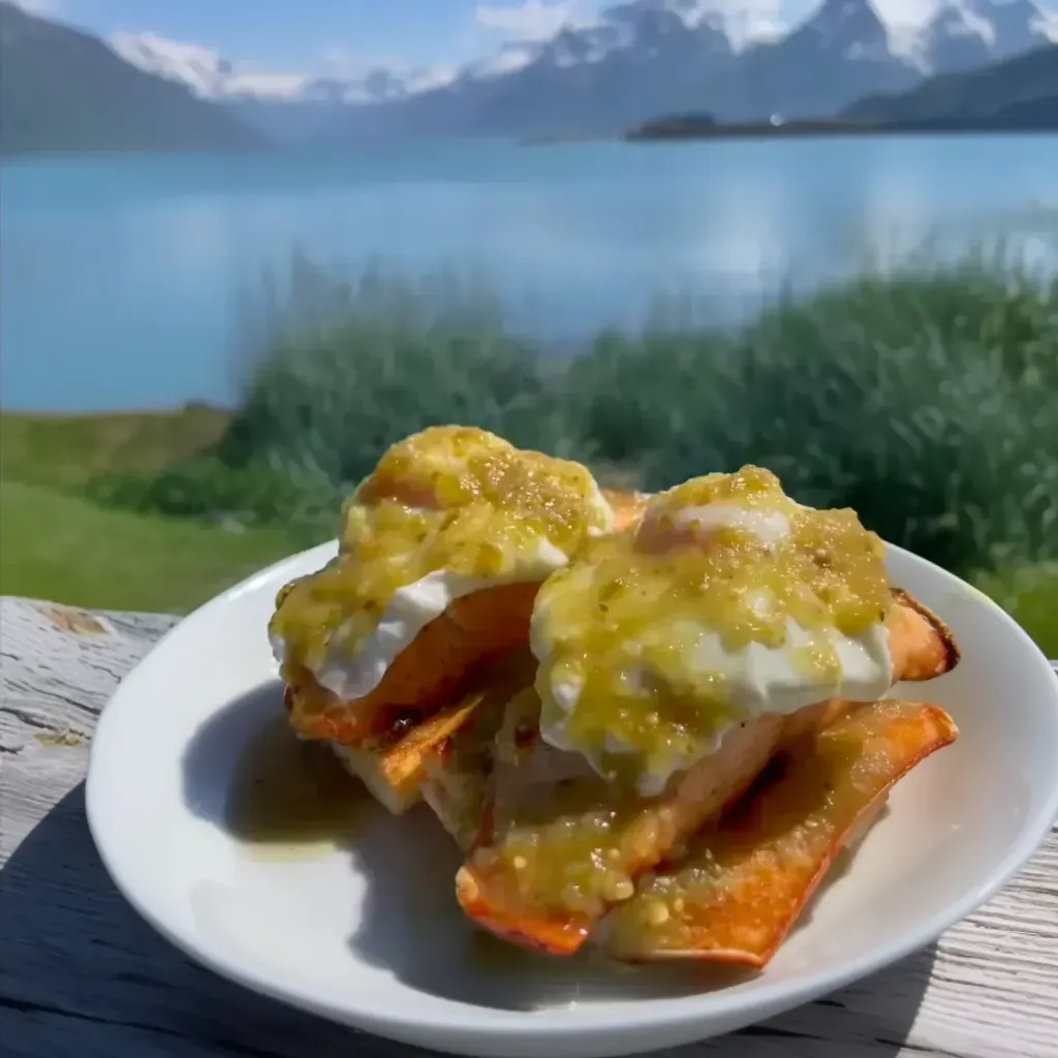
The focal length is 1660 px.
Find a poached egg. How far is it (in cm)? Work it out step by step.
Position in the image: (706, 625)
Edge pixels: (540, 698), (880, 546)
Apparent size = sqrt((880 - 540)^2 + (698 - 546)^2) = 372 px
Physical size ≈ 7.5 cm
Depth = focal length * physical size / apparent size = 1660 * 7.5 / 372 = 33.5 cm
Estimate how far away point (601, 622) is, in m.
0.34
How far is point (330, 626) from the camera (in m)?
0.37
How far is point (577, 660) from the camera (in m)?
0.33
